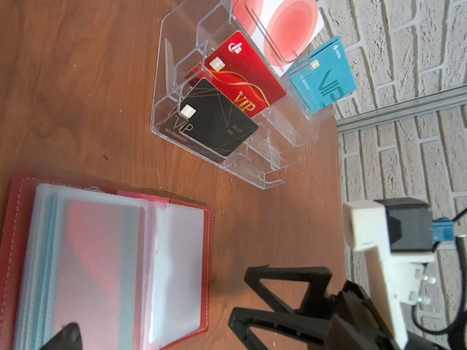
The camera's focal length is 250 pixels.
1. Is the black card at column 220, row 126 too wide to be grasped by fingers that can open only to 2 cm?
yep
2. Which 3D move takes the black card at column 220, row 126 to the red card at column 242, row 77, stated as camera left/right, up/down and forward/back distances? Use cm.
1.8 cm right; 3.5 cm up; 1.5 cm back
